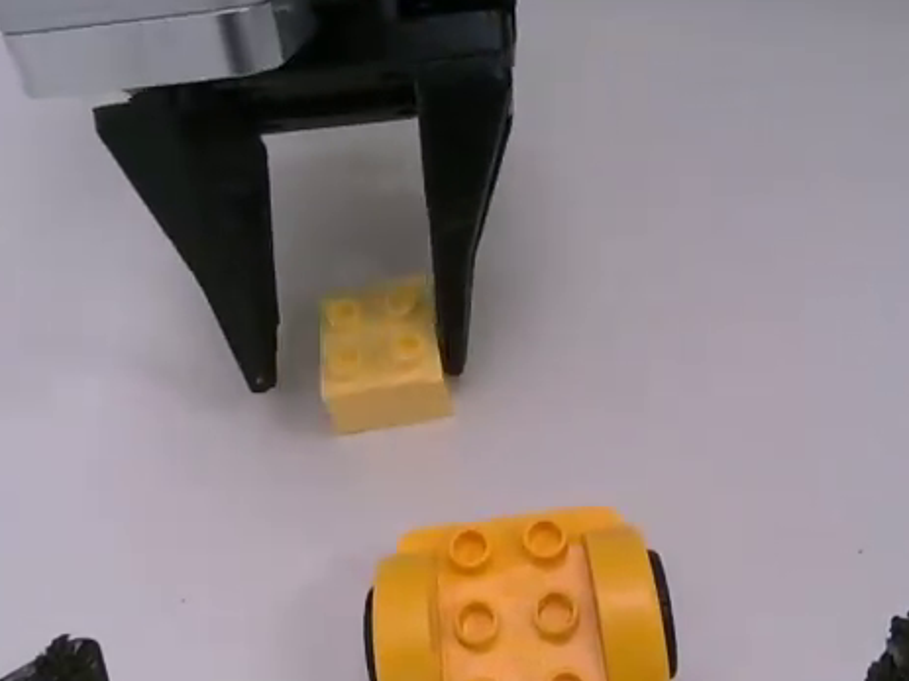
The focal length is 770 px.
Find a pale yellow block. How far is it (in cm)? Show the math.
Pixel: (383, 377)
Edge pixels: (366, 290), (391, 425)
Size in the image = √((391 − 366)² + (425 − 290)²) = 137 px
Real size ≈ 3.8 cm
Depth = focal length × real size ÷ size in the image = 770 × 3.8 ÷ 137 = 21.4 cm
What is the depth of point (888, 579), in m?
0.173
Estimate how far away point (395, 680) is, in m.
0.145
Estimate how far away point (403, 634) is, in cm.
14.6
